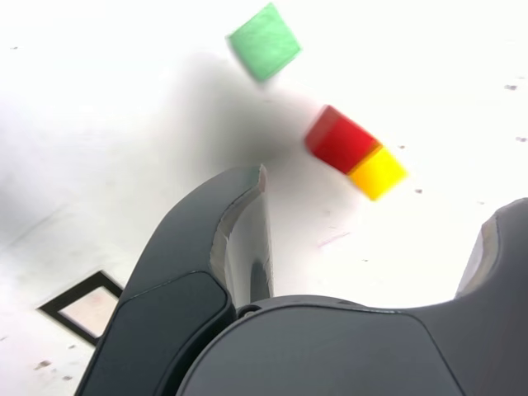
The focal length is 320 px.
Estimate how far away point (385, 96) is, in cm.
28.8
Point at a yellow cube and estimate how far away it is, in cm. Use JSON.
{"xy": [377, 173], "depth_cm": 28.0}
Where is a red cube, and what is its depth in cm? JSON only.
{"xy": [340, 139], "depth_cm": 26.2}
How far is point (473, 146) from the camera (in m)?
0.316
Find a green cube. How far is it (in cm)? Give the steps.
Location: (264, 42)
Opposite edges: (241, 63), (288, 26)
Span in the image = sqrt((288 - 241)^2 + (63 - 26)^2) = 60 px
Real span ≈ 4.1 cm
Depth = focal length * real span / span in the image = 320 * 4.1 / 60 = 21.9 cm
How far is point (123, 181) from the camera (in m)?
0.313
